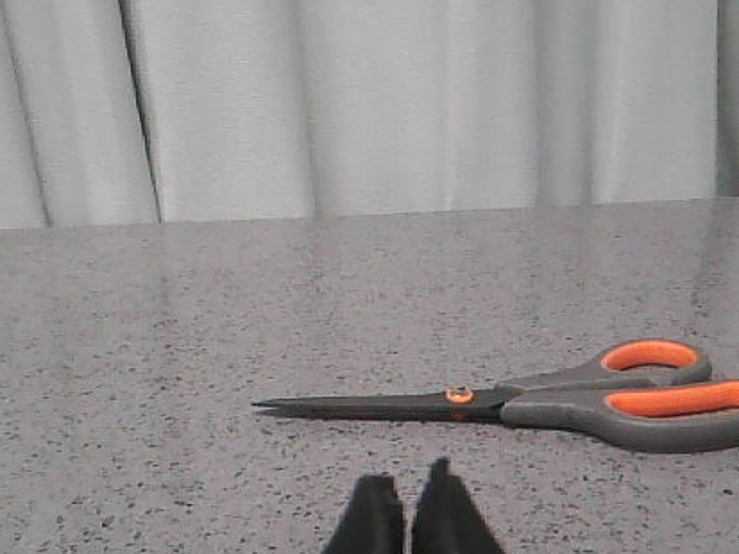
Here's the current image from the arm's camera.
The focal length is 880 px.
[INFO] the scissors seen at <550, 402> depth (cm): 33.2
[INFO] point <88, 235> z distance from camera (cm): 58.3
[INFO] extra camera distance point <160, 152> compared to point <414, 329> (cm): 16.1
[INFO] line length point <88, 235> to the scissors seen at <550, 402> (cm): 36.2
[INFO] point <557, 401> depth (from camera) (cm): 33.1
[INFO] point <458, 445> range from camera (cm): 32.4
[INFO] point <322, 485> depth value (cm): 30.2
